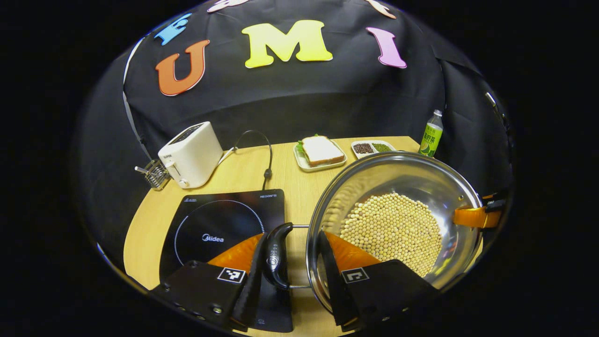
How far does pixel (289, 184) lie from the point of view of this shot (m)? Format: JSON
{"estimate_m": 0.37}
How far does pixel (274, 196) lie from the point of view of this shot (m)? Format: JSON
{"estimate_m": 0.28}
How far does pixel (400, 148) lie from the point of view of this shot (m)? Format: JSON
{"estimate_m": 0.42}
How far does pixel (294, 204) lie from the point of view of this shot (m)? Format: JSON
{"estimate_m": 0.32}
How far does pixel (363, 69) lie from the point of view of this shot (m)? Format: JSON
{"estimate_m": 0.43}
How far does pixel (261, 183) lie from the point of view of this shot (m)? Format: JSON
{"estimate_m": 0.38}
